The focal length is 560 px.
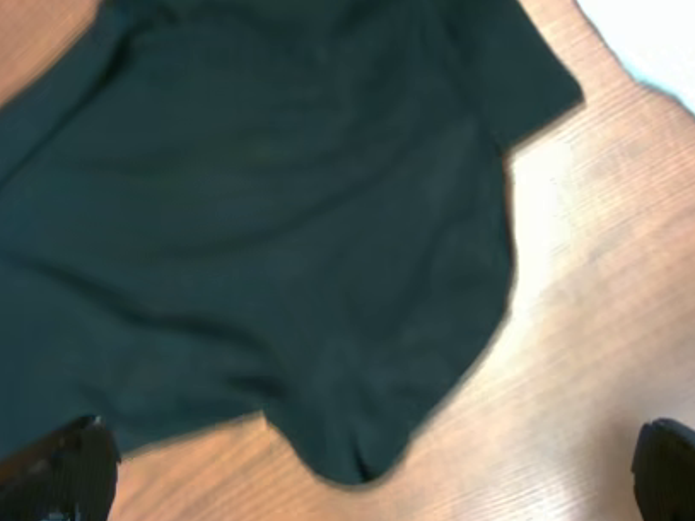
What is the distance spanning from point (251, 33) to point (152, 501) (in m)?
0.408

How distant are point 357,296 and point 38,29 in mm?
397

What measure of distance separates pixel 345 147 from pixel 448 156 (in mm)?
78

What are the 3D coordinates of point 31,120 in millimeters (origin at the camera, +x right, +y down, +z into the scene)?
(-294, -131, 525)

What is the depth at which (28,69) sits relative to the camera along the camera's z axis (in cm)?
52.9

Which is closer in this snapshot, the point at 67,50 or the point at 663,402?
the point at 663,402

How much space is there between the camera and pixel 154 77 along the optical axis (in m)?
0.473

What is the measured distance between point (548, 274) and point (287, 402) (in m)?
0.220

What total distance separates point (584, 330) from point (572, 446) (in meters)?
0.079

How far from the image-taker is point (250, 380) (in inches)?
17.83

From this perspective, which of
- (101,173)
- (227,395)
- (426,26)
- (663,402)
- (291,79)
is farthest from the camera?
(101,173)

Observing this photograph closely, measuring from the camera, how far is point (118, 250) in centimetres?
49.8

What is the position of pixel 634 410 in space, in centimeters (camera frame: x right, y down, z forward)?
(18.6, 9.7, 35.0)

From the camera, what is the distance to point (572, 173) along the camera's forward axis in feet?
1.166

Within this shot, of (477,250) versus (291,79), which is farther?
(291,79)

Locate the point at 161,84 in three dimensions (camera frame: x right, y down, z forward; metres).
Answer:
(-0.157, -0.149, 0.471)

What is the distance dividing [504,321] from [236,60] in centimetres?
29.0

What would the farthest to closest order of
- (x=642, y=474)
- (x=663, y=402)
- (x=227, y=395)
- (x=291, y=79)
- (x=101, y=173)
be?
(x=101, y=173), (x=227, y=395), (x=291, y=79), (x=663, y=402), (x=642, y=474)

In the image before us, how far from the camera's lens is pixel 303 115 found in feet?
1.390

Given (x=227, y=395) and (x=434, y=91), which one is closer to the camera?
(x=434, y=91)

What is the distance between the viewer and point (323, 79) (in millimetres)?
416

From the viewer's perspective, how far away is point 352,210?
1.353 ft

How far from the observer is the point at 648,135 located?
33.7 cm
